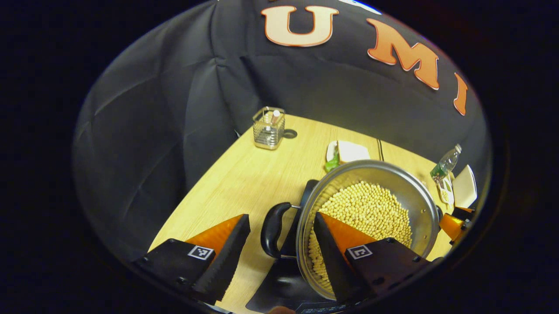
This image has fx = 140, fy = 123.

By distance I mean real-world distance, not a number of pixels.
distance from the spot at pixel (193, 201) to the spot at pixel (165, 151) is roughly three hundred nine millimetres
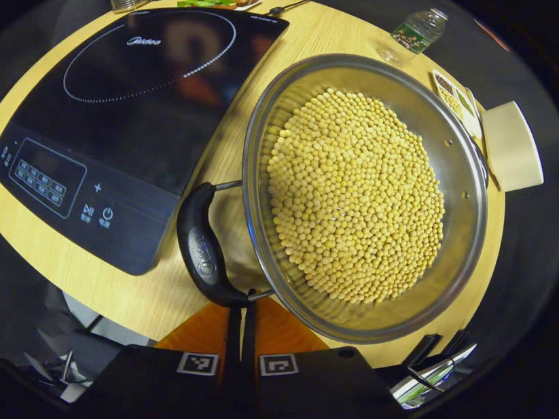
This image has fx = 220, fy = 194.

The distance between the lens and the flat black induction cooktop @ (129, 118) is one hundred fourteen millimetres.
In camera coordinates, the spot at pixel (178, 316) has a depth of one hundred forty-five millimetres.
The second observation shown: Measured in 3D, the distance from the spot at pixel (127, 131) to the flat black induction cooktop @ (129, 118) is twelve millimetres.
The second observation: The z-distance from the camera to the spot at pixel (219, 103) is one hundred thirty-four millimetres.
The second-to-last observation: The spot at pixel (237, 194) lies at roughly three hundred twenty-one millimetres from the camera.
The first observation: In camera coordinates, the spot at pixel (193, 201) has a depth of three hundred millimetres.
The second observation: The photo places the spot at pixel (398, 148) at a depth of one hundred ninety-two millimetres.
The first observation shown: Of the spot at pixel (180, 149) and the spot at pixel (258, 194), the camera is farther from the spot at pixel (180, 149).
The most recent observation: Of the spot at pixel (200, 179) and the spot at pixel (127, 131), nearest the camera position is the spot at pixel (127, 131).
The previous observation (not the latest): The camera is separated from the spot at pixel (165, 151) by four hundred twenty-six millimetres.
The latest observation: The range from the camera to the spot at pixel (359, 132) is one hundred eighty-one millimetres.
